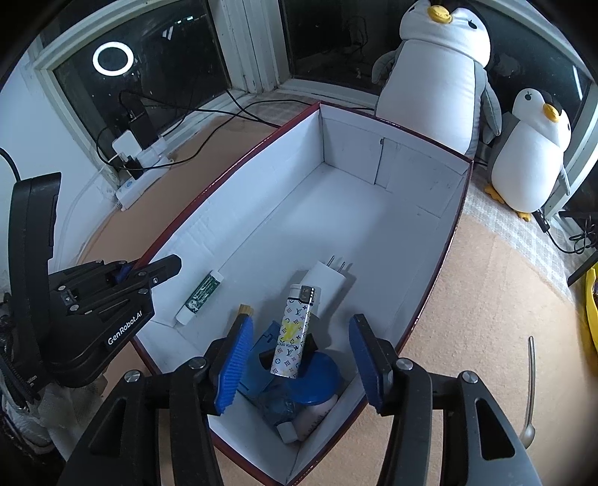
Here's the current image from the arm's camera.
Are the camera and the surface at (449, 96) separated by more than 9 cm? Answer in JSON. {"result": true}
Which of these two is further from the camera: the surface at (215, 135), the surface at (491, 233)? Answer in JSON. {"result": "surface at (215, 135)"}
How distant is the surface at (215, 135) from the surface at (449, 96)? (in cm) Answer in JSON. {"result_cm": 42.2}
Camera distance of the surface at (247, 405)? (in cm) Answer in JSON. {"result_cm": 18.3}
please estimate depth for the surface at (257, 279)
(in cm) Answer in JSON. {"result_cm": 24.8}
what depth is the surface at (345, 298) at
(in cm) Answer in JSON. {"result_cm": 22.9}
